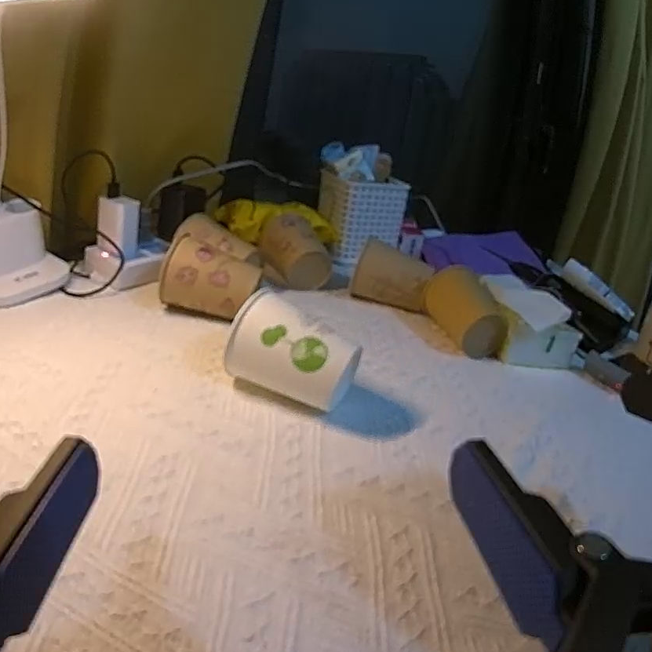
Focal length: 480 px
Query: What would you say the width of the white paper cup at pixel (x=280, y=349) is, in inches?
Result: 2.2
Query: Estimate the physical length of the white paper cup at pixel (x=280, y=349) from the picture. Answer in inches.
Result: 3.5
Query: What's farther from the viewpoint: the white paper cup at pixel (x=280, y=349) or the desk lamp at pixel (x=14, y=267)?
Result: desk lamp
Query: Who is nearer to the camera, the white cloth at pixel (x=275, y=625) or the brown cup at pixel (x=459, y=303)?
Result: white cloth
